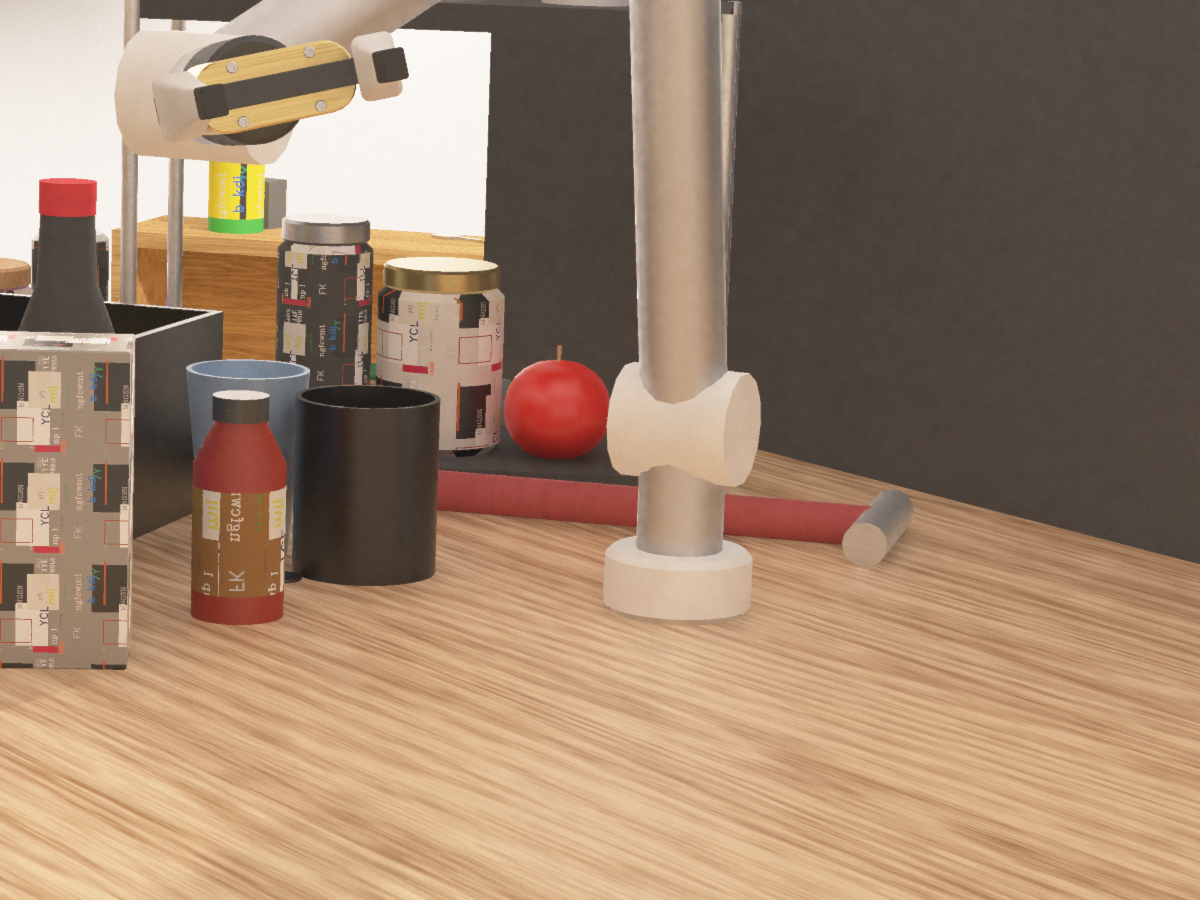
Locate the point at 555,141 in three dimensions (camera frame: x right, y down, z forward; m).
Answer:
(-0.033, -0.230, 2.526)

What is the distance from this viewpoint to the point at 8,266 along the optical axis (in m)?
2.27

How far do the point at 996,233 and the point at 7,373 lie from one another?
745mm

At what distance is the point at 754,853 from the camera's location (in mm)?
1425

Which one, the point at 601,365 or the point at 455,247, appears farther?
the point at 455,247

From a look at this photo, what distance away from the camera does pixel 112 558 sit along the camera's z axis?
5.506ft

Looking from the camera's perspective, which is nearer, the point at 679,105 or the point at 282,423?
the point at 679,105

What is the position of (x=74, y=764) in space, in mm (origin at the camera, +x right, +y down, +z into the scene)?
(-236, 141, 1519)

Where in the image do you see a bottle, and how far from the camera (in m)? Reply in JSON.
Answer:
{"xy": [238, 515], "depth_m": 1.782}

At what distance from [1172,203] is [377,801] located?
0.77m

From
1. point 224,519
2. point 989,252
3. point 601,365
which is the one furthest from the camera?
point 601,365

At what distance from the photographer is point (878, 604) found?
189.9 cm

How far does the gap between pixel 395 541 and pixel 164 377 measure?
0.691 feet

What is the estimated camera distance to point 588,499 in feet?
6.80

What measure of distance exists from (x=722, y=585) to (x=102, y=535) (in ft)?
1.15

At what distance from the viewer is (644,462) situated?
183.5 centimetres

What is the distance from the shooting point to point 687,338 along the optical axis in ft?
5.93

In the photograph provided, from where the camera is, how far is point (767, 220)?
91.99 inches
